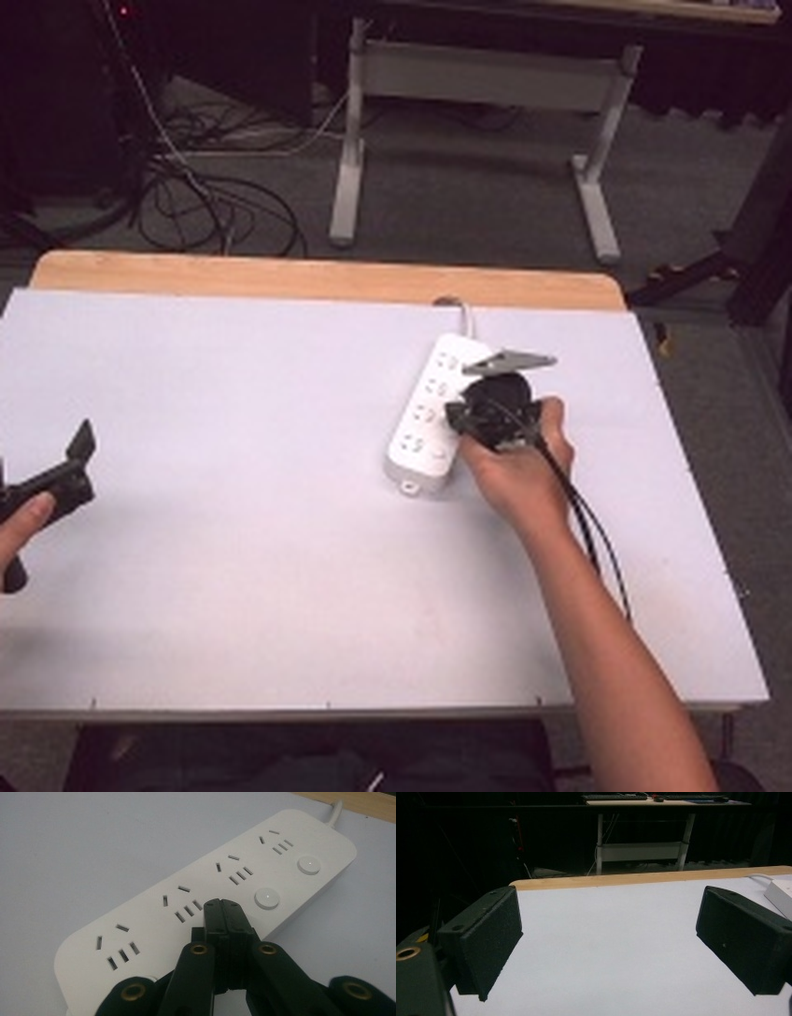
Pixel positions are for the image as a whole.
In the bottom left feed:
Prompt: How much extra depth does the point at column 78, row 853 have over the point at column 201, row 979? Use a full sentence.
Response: Depth-wise, the point at column 78, row 853 exceeds the point at column 201, row 979 by 12.6 centimetres.

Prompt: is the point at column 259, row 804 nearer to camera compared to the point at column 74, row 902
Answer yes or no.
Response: No.

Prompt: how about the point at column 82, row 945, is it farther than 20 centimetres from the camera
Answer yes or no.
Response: No.

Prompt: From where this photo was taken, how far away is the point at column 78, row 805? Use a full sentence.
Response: From the lens, the point at column 78, row 805 is about 22.1 centimetres away.

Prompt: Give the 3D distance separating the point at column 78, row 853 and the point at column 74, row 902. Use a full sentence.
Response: Going straight from the point at column 78, row 853 to the point at column 74, row 902 covers 5.5 centimetres.

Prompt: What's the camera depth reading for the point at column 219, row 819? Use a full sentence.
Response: In camera coordinates, the point at column 219, row 819 has a depth of 21.2 centimetres.

